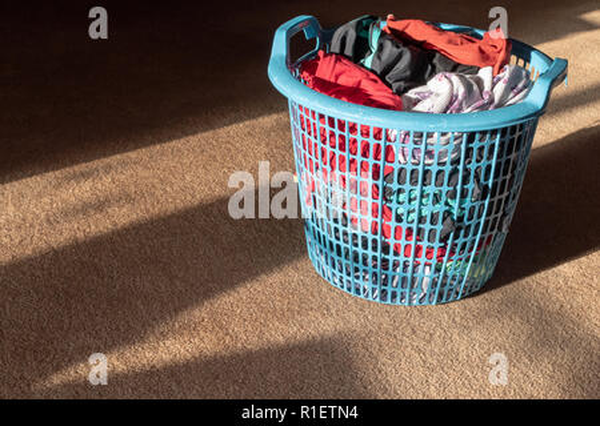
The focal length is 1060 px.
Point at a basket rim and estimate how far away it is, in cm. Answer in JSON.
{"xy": [410, 117], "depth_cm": 158.3}
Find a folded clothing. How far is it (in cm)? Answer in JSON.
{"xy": [452, 43], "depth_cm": 181.6}
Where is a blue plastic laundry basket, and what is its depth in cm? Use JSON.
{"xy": [418, 176], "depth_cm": 166.9}
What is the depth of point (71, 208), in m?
2.07
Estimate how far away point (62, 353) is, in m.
1.74
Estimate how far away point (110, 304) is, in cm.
183.9
